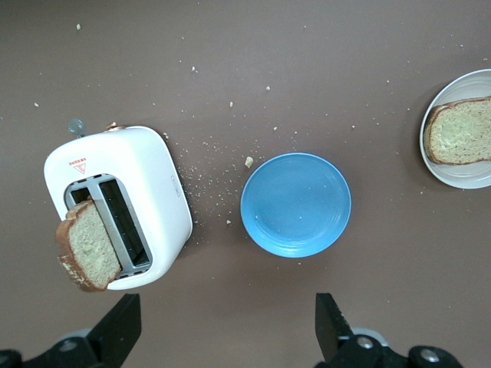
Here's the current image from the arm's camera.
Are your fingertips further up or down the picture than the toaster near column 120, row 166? Down.
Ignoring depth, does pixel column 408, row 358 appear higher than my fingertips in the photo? Nope.
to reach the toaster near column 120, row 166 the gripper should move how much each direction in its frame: 155 mm left; 69 mm up; 224 mm forward.
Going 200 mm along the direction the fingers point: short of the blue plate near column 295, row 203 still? Yep.
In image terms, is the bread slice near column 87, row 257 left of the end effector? Yep.
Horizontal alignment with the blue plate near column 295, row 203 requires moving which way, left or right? Right.
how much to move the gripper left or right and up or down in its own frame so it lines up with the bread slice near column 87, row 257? 185 mm left; 40 mm down.
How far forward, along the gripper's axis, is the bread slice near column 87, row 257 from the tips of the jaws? 193 mm.
